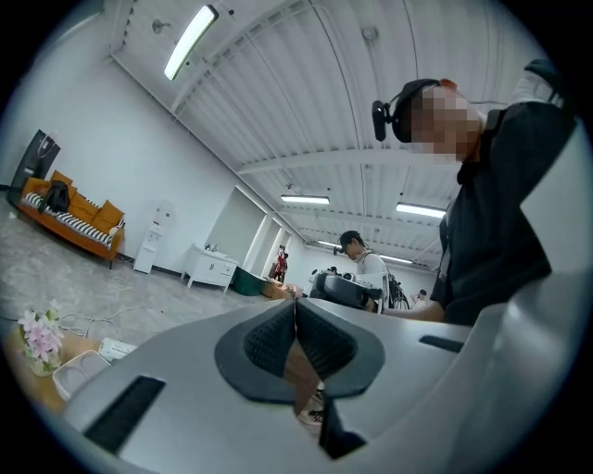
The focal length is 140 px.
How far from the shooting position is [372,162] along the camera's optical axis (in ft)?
5.329

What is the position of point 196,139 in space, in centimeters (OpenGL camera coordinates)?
(-204.9, 194.3, -225.0)

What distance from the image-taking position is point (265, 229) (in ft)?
14.726

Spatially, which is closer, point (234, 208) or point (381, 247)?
point (234, 208)

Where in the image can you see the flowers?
(40, 335)

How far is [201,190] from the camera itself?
263.6 centimetres

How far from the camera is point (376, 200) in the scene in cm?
261.0

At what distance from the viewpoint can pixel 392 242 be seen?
3890 mm

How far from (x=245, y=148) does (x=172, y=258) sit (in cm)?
269.9

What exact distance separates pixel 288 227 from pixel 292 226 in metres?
0.151

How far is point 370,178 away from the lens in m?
2.154

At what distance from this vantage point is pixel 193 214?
2.573 m

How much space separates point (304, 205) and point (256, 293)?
288.1 cm

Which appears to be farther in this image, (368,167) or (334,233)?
(334,233)

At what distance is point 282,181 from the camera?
3.250 meters

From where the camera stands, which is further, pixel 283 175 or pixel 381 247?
pixel 381 247

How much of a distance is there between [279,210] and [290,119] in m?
3.089

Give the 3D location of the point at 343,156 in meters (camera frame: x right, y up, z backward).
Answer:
(0.700, 1.084, -1.818)
